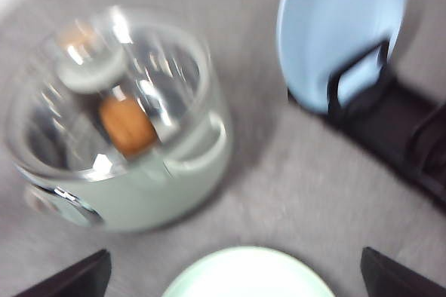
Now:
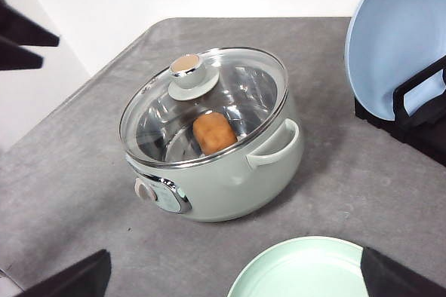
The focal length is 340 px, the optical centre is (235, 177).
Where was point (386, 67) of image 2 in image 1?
[321, 51]
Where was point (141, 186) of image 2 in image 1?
[37, 200]
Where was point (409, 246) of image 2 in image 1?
[341, 252]
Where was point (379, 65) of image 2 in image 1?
[313, 48]
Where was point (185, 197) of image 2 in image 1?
[92, 212]
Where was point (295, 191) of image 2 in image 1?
[225, 189]
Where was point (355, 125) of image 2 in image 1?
[287, 113]
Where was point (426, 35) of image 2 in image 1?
[362, 14]
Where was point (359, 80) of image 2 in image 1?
[292, 67]
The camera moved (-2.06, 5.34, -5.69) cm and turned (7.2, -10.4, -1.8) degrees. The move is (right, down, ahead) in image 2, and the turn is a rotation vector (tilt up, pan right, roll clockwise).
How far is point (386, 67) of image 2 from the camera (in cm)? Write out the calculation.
In image 1: (321, 51)
Lens distortion: small
Without the rotation = (321, 51) rotated by (-7.2, 10.4, 1.8) degrees = (389, 95)
Parallax in y = 95 - 67 = 28 px
Pixels from centre = 95 - 177 = -82 px
Depth = (focal length * move down - pixels from centre * move ahead) / parallax = (340 * 5.34 - (-82) * (-5.69)) / 28 = (1815.6 - 466.58) / 28 = 1349.02 / 28 = 48.2 cm
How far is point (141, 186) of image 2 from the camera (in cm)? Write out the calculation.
In image 1: (37, 200)
Lens distortion: small
Without the rotation = (37, 200) rotated by (-7.2, 10.4, 1.8) degrees = (109, 235)
Parallax in y = 235 - 186 = 49 px
Pixels from centre = 235 - 177 = 58 px
Depth = (focal length * move down - pixels from centre * move ahead) / parallax = (340 * 5.34 - 58 * (-5.69)) / 49 = (1815.6 - (-330.02)) / 49 = 2145.62 / 49 = 43.8 cm
